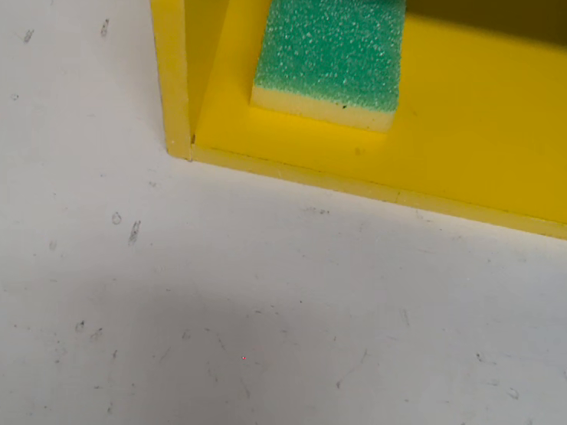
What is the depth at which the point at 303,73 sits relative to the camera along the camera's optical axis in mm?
240

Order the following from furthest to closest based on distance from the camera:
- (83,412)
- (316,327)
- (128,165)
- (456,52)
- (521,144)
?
(456,52), (521,144), (128,165), (316,327), (83,412)

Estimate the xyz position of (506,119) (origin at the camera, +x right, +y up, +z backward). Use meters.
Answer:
(0.110, 0.043, -0.271)

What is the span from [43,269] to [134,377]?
0.198 feet

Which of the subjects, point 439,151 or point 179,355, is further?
point 439,151

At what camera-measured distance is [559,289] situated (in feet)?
0.805

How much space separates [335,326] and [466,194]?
0.282 feet

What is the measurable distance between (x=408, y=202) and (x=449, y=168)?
0.98 inches

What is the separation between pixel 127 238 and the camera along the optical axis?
0.746 feet

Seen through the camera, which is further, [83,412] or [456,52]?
[456,52]

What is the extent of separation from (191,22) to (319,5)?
0.090 meters

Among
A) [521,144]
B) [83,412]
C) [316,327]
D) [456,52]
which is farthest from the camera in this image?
[456,52]

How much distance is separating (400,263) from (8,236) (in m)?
0.176

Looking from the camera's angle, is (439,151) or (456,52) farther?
(456,52)

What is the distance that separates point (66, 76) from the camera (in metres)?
0.262

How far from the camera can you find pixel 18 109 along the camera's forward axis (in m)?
0.250

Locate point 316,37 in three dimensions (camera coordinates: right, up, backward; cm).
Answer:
(1.4, 7.7, -25.1)

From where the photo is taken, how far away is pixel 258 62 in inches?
9.55

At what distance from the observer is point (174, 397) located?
0.200 m

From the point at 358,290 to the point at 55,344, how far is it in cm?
13.1

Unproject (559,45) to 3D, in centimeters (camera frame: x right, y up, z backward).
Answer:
(15.0, 8.5, -29.9)

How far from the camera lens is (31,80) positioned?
0.847ft

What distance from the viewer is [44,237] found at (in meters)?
0.222
